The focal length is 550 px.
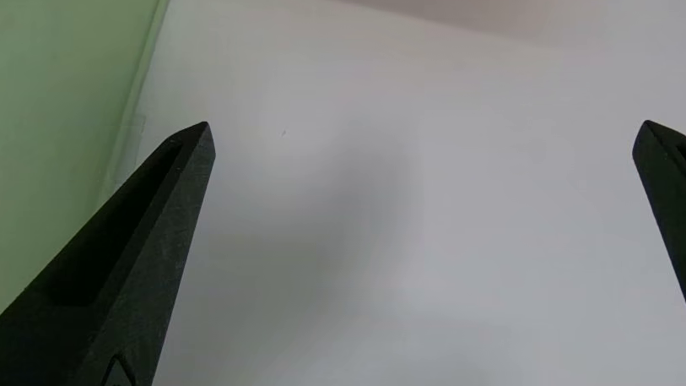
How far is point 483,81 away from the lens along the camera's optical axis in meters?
0.29

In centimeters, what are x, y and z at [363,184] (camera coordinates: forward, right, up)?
(26.1, 1.0, 0.4)

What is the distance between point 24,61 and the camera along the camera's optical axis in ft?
0.82

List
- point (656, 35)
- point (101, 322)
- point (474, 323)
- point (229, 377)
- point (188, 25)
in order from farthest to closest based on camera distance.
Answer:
1. point (656, 35)
2. point (188, 25)
3. point (474, 323)
4. point (229, 377)
5. point (101, 322)

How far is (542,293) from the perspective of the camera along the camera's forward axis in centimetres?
25.9

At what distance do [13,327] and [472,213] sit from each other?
0.22 m

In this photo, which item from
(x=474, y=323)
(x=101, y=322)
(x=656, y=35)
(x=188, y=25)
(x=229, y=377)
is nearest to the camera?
(x=101, y=322)

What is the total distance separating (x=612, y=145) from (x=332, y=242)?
0.17m

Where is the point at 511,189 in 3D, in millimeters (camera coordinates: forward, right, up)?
(272, 85, 2)

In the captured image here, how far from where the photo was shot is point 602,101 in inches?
11.71

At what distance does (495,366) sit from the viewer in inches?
9.65

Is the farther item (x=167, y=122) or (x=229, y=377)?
(x=167, y=122)

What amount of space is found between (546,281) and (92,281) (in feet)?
0.74

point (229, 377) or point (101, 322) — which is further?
point (229, 377)

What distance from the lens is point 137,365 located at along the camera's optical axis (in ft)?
0.28

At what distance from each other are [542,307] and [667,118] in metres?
0.14

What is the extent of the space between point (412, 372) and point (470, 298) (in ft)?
0.14

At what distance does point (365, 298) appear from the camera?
0.804 ft

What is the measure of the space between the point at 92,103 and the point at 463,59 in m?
0.18

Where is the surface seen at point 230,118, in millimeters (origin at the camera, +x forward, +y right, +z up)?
(259, -52, 35)

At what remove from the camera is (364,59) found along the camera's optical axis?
28.1cm

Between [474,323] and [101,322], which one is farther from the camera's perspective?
[474,323]

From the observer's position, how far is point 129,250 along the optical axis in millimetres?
84
